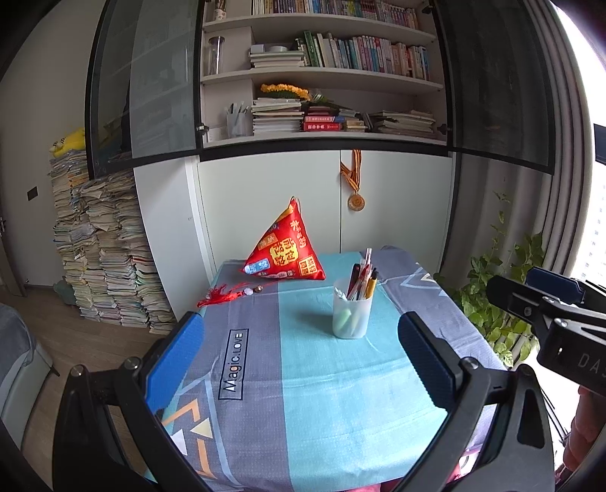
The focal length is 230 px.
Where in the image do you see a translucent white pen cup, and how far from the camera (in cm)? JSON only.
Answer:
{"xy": [352, 314], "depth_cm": 37.4}

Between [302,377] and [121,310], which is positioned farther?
[121,310]

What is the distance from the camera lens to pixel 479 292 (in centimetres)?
59.8

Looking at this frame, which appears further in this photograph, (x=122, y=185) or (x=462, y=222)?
(x=462, y=222)

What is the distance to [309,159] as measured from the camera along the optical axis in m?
0.783

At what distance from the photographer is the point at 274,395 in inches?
11.68

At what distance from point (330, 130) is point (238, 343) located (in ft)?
2.431

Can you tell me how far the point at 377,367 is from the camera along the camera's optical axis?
334 mm

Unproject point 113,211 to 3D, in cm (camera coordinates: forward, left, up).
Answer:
(79.2, 87.6, 16.5)

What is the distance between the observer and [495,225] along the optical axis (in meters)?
0.686

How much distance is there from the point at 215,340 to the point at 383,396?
1.037 feet

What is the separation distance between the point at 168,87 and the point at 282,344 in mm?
850

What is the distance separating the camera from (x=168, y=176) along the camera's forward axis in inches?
27.14

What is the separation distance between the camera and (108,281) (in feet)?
3.056

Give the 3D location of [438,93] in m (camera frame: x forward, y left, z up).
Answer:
(0.745, -0.605, 0.696)

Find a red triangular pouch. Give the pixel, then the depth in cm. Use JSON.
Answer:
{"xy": [288, 249], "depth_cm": 53.9}

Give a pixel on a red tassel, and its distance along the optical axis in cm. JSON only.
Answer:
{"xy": [229, 295], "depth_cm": 52.0}

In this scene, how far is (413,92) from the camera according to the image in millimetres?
868

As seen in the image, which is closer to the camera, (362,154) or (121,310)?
(362,154)

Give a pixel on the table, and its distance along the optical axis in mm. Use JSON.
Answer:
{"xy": [321, 379], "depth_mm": 324}

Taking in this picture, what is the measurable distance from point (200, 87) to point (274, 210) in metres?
0.559
